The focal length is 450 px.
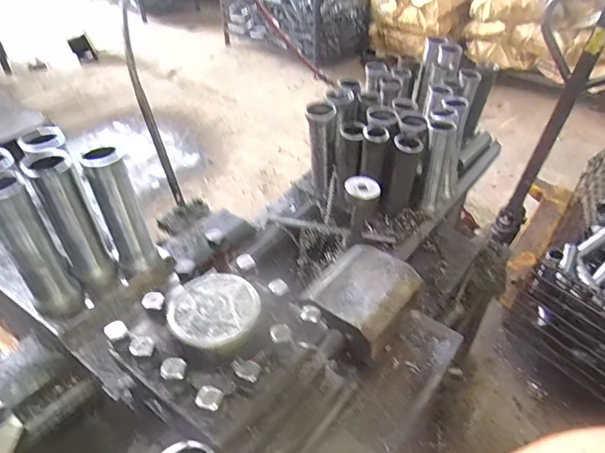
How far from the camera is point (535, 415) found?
1.421 metres

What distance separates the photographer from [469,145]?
1.086m

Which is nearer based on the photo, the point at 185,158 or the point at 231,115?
the point at 185,158

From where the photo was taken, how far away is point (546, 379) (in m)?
1.558

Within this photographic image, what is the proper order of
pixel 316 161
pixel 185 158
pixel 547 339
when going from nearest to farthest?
pixel 316 161, pixel 547 339, pixel 185 158

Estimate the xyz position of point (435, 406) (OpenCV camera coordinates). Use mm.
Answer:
(421, 573, 1381)

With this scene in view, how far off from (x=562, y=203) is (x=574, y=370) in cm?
57.8

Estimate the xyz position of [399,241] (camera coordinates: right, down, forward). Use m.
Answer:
(0.184, 0.028, 0.828)

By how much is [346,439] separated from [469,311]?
0.696m

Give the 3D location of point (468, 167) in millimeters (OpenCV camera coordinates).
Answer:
(430, -153, 1120)

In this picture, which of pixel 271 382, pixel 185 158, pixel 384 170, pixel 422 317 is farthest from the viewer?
pixel 185 158

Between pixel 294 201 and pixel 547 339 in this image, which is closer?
pixel 294 201

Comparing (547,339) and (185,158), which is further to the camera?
(185,158)

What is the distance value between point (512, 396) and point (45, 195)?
1.488m

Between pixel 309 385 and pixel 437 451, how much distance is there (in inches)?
39.76

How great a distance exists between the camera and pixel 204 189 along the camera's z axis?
2.359 metres

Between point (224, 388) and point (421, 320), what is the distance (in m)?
0.357

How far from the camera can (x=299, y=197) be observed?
931 millimetres

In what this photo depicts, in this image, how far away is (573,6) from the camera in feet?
7.431

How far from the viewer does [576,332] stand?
4.154ft

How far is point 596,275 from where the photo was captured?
138.0cm

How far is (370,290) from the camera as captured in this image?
582 millimetres

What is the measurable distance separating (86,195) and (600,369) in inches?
55.65
